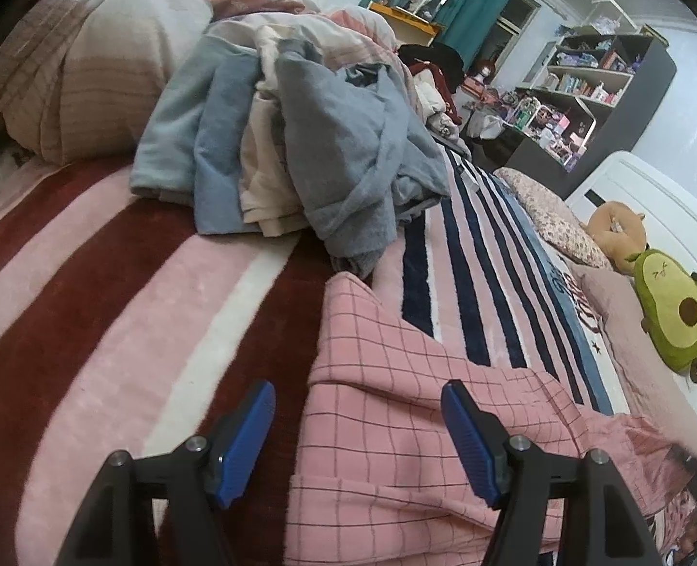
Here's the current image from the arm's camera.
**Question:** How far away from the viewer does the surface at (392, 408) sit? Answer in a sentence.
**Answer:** Seen from the camera, the surface at (392, 408) lies at a depth of 144 mm.

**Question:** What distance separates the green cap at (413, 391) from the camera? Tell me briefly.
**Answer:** I can't see the green cap here.

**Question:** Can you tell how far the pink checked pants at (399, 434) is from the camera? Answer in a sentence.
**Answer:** From where the picture was taken, the pink checked pants at (399, 434) are about 135 mm away.

